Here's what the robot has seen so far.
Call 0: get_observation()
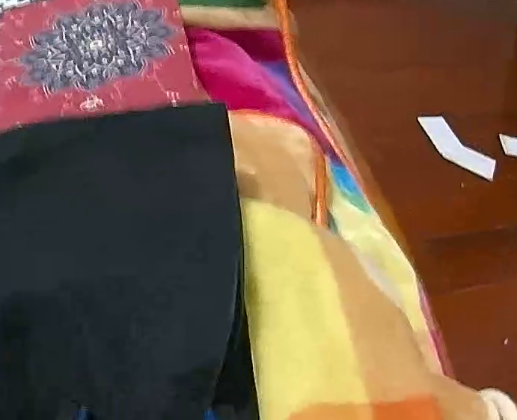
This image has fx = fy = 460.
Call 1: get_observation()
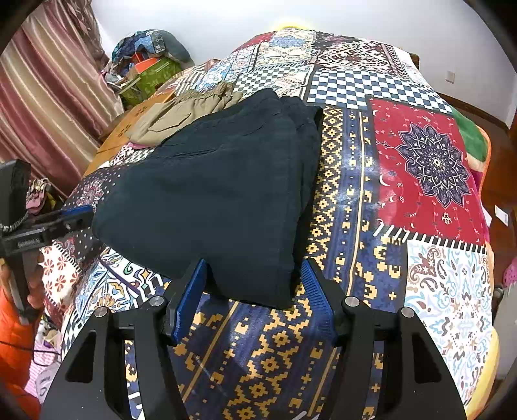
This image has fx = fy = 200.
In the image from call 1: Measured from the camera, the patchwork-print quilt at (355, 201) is 17 cm away.
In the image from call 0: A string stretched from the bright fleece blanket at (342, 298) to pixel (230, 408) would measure 7 cm.
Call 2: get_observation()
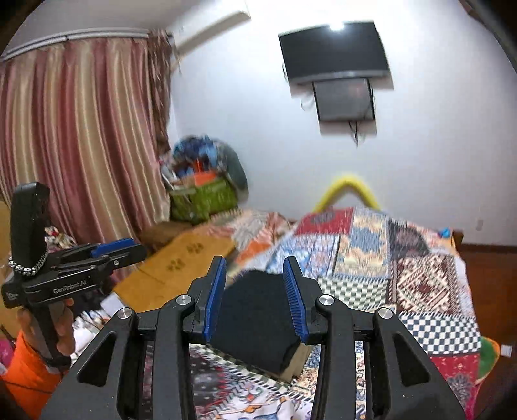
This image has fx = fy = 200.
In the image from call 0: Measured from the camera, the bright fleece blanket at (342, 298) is 17 cm away.
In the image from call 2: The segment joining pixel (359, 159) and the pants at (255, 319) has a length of 133 cm.
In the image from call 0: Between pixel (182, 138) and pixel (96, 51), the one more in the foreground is pixel (182, 138).
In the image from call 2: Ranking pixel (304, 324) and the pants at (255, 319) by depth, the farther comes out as the pants at (255, 319).
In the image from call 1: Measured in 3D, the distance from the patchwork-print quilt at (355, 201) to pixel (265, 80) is 41 cm.
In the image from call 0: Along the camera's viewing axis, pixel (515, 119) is 114 cm out.
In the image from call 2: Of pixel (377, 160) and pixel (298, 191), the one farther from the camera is pixel (298, 191).
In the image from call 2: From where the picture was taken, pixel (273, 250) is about 74 cm away.
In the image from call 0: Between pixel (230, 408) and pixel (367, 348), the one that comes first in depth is pixel (230, 408).
